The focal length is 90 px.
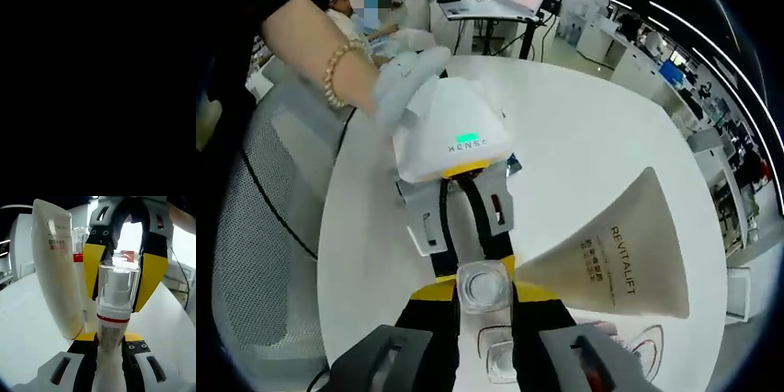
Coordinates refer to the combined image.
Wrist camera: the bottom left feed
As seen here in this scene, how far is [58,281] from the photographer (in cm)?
6.9

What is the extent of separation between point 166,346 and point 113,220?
201 mm

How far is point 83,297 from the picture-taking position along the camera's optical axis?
12.4cm

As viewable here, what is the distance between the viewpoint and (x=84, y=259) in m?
0.072

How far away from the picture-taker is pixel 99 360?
0.328ft

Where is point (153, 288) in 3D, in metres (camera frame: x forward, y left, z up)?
(0.055, -0.041, 0.004)

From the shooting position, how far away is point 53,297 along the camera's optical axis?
0.230ft

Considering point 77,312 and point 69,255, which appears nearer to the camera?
point 69,255

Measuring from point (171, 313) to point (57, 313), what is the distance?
255 millimetres

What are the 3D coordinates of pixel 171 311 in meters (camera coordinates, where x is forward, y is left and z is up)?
(0.173, -0.201, -0.051)

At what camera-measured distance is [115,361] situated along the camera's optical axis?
3.76 inches

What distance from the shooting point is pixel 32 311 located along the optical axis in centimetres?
19.9

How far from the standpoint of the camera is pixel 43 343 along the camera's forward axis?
11.9 cm

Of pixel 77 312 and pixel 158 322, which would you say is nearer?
pixel 77 312

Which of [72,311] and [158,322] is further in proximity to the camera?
[158,322]

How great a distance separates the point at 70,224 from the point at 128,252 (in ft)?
4.713

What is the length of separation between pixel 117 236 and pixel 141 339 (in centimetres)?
11.7
